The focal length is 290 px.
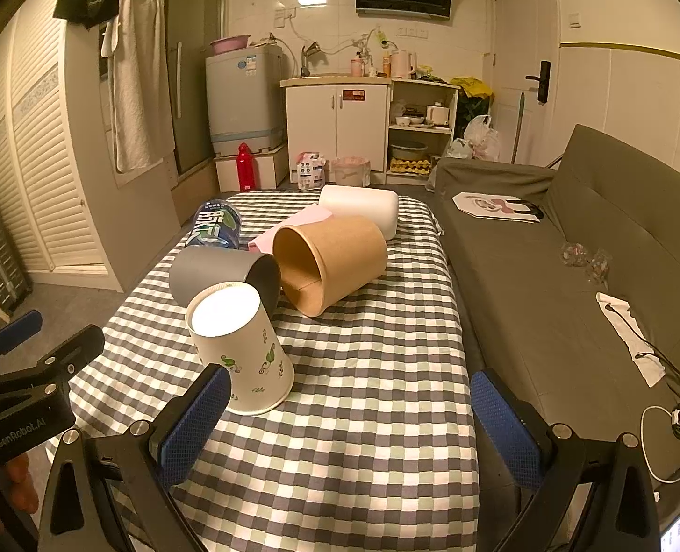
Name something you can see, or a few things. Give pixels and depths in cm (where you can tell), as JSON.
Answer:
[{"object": "grey cup", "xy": [226, 274], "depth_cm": 23.3}, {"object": "grey sofa", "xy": [523, 297], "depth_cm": 59.8}, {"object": "white cup", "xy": [359, 209]}, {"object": "checked tablecloth", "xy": [375, 391], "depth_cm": 20.9}, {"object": "blue bottle", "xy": [214, 225], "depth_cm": 30.6}, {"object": "brown paper cup", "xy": [329, 263], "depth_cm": 23.9}]

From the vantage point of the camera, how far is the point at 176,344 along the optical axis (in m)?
0.249

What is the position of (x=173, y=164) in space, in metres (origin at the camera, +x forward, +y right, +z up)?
(1.463, -1.029, 0.688)

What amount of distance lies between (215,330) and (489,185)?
121.3cm

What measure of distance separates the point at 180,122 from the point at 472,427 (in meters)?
2.014

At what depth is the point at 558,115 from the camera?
37.54 inches

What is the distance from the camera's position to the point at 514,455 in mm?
61

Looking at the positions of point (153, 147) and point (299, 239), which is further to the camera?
point (153, 147)

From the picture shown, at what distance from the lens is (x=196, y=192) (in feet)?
5.791

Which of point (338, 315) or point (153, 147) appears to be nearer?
point (338, 315)

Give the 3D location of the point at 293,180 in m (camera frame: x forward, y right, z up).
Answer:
(2.082, -0.353, 0.719)

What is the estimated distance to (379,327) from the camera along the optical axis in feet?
0.868

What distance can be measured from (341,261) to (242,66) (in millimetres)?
1954

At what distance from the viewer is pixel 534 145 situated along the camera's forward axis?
1.226 meters

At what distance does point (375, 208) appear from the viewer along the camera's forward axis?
0.357 metres

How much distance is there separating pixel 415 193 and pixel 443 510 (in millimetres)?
1964

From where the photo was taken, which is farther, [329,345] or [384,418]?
[329,345]

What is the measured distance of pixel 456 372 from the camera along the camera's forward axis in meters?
0.219
